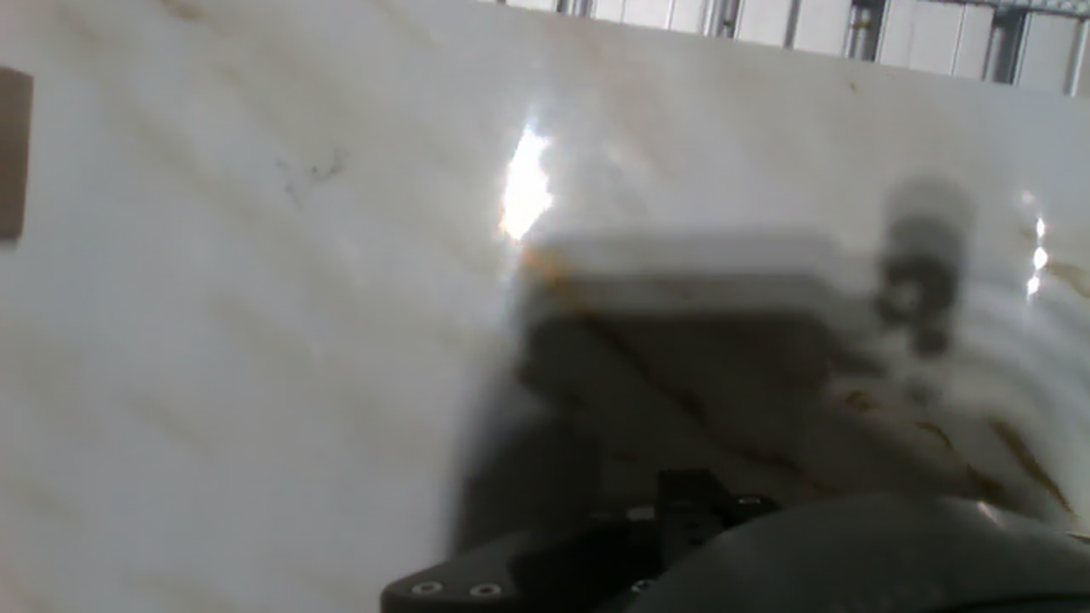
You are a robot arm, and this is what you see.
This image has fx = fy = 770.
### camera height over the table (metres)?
Around 0.243 m.

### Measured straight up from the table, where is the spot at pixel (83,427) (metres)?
Around 0.000 m.

